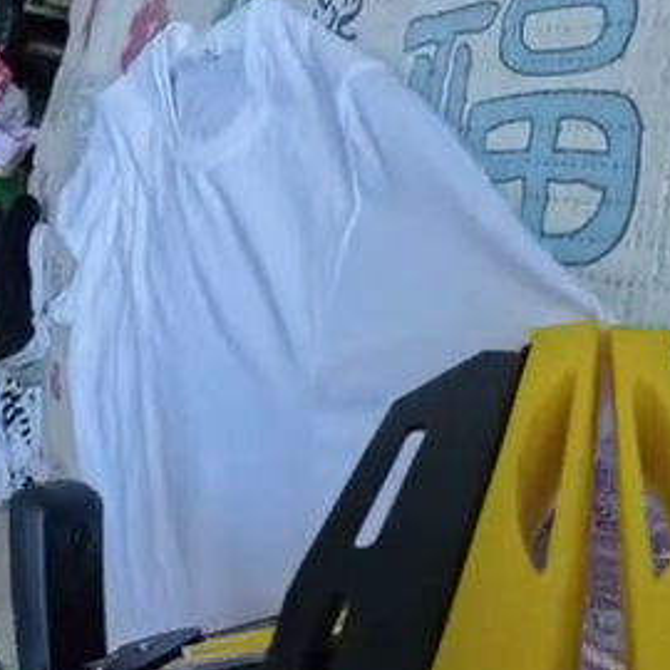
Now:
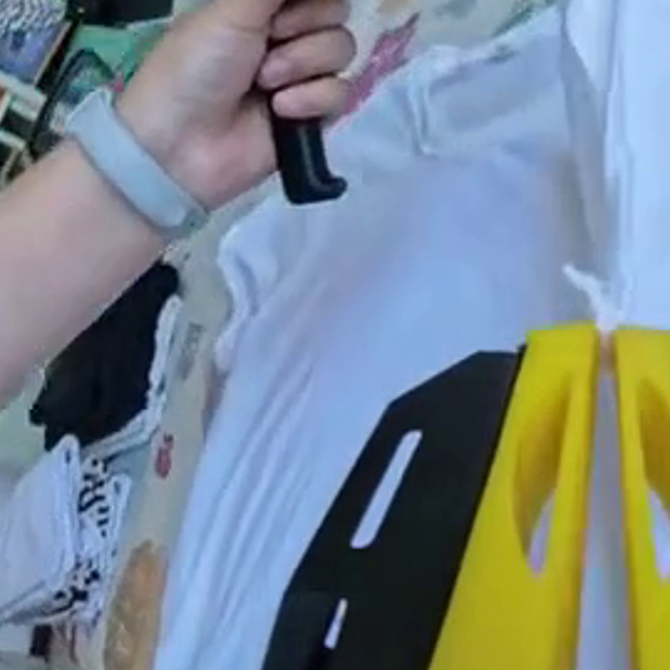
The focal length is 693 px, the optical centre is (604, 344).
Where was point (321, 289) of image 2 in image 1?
[124, 266]
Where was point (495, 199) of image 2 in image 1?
[207, 236]
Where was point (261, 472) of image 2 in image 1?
[111, 427]
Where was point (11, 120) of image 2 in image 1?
out of view
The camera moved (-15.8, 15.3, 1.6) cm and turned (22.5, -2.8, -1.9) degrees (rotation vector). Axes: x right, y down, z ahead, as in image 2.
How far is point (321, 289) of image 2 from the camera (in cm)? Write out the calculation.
In image 1: (124, 266)
Lens distortion: too large to triangulate
Depth by eye ≈ 46.2 cm
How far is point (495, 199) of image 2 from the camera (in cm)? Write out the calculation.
In image 1: (207, 236)
Lens distortion: too large to triangulate
Depth by eye ≈ 36.0 cm
